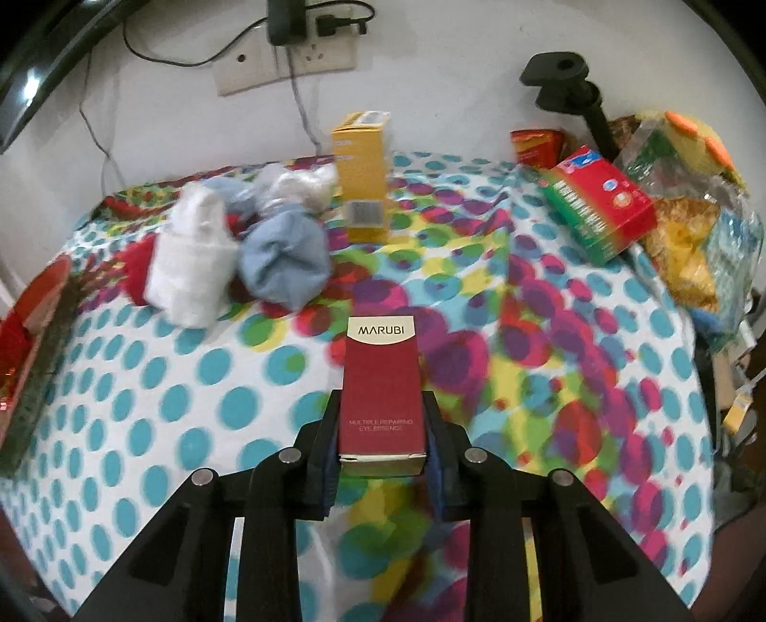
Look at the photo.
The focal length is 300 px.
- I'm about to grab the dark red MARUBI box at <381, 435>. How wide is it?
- About 28 millimetres
